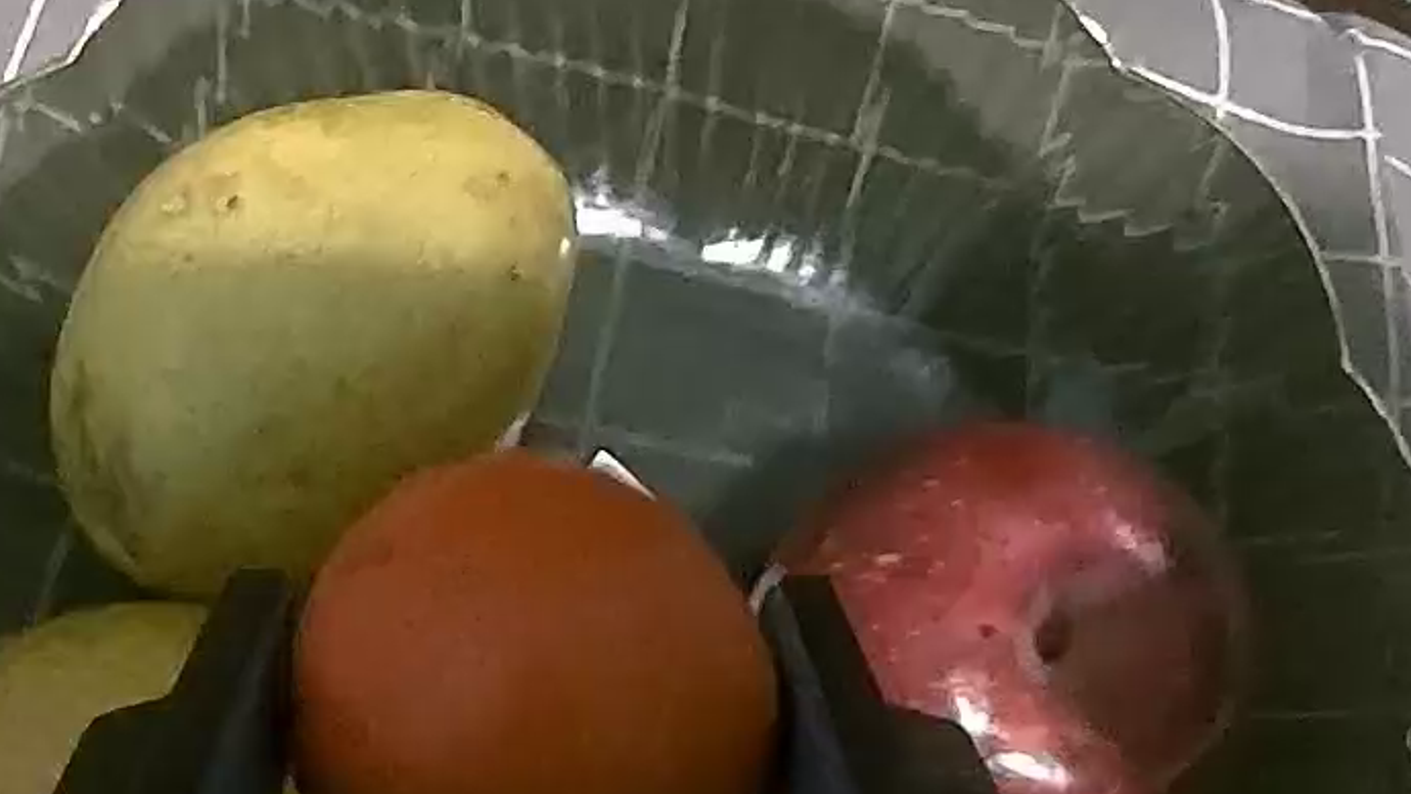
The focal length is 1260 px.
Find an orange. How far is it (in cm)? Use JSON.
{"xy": [532, 692], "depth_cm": 9.3}
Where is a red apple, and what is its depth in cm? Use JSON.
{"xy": [1033, 592], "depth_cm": 14.3}
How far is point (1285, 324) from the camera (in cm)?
17.7
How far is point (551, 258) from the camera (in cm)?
16.4
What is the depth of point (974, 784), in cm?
8.5
